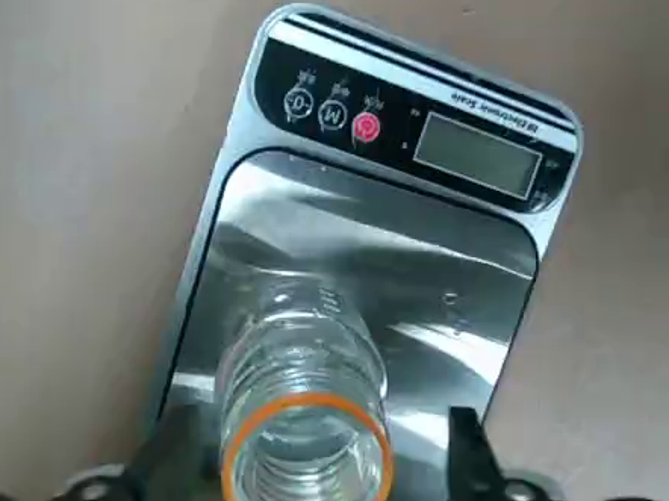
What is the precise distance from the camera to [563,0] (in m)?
0.26

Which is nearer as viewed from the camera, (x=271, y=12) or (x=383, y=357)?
(x=271, y=12)

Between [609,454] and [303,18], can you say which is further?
[609,454]

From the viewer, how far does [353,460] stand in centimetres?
16.1

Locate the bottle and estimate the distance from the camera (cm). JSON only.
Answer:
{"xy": [306, 423], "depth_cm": 16.0}

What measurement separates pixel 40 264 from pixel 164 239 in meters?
0.05

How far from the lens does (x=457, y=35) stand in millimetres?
254

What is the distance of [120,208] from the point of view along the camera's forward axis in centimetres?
25.3

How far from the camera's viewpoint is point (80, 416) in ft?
0.88

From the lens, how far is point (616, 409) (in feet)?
0.97

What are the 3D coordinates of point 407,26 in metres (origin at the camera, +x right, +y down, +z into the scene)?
(0.032, -0.097, 0.251)

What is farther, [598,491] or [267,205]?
[598,491]

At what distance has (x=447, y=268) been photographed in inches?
9.69

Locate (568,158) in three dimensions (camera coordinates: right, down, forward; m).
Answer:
(0.104, -0.041, 0.256)

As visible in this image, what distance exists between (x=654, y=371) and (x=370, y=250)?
6.72 inches

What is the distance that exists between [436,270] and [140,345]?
0.14 meters

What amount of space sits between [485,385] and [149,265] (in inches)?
6.16

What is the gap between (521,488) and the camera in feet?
0.34
